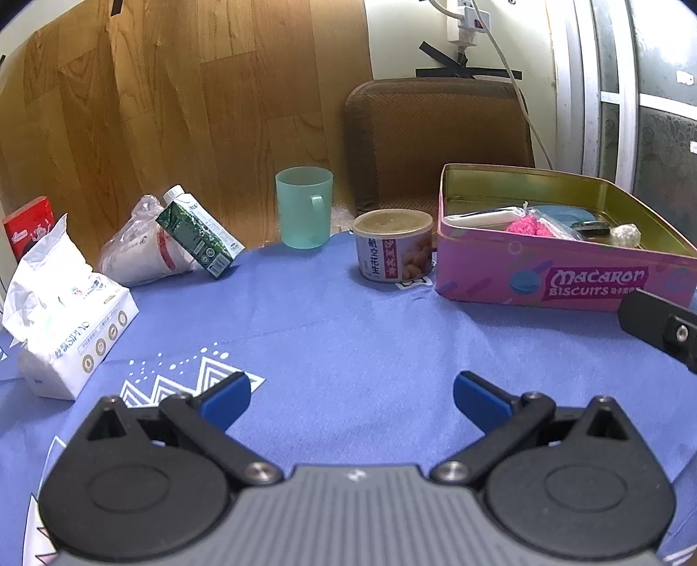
Prompt: Figure out whether pixel (x=136, y=79) or the blue worktop near (x=349, y=322) is nearer the camera.
Response: The blue worktop near (x=349, y=322)

Prompt: Figure out whether the green cup near (x=304, y=209) or the pink biscuit tin near (x=566, y=278) is nearer the camera.
Response: The pink biscuit tin

Prompt: Figure out whether the peanut can near (x=394, y=246) or the plastic bag near (x=135, y=252) is nearer the camera.
Response: The peanut can

Prompt: Figure out whether pixel (x=313, y=318) or the green carton near (x=198, y=235) is nearer the camera.
Response: Pixel (x=313, y=318)

Prompt: Figure out whether pixel (x=246, y=455) or pixel (x=83, y=315) is nearer the camera.
Response: Pixel (x=246, y=455)

Prompt: What's the depth to pixel (x=112, y=234)?
Response: 45.6 cm

Prompt: Distance of pixel (x=293, y=133) from the lens?
Response: 45.7 cm

